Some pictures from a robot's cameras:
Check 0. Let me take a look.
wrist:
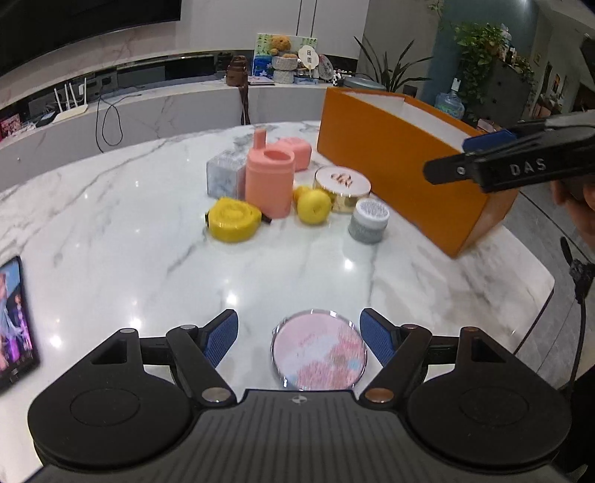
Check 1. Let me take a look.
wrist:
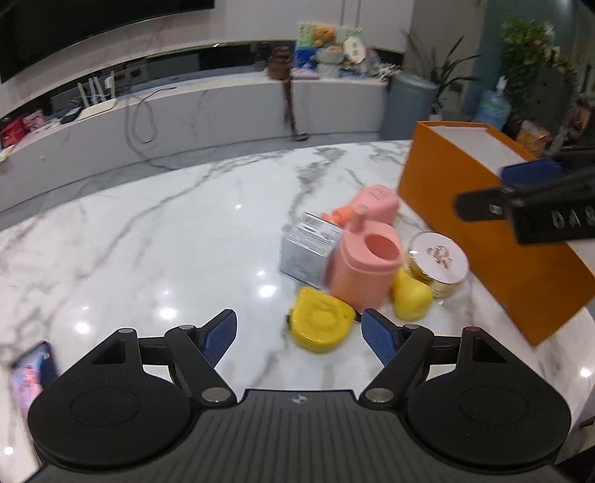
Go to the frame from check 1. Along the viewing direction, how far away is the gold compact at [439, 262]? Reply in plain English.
The gold compact at [439, 262] is at a depth of 261 millimetres.

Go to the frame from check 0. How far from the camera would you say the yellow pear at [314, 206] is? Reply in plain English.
The camera is separated from the yellow pear at [314, 206] by 281 millimetres.

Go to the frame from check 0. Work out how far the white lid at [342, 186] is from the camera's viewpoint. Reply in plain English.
The photo places the white lid at [342, 186] at a depth of 312 millimetres.

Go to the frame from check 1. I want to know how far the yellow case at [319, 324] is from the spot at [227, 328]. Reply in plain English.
A string stretched from the yellow case at [319, 324] to the spot at [227, 328] would measure 115 millimetres.

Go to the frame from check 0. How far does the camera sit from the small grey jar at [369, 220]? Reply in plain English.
The small grey jar at [369, 220] sits 266 millimetres from the camera.

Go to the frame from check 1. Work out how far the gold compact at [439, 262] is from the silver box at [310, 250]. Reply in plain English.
Measured in 3D, the distance from the gold compact at [439, 262] to the silver box at [310, 250] is 137 millimetres.

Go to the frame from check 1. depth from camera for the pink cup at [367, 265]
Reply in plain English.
The pink cup at [367, 265] sits 206 millimetres from the camera.

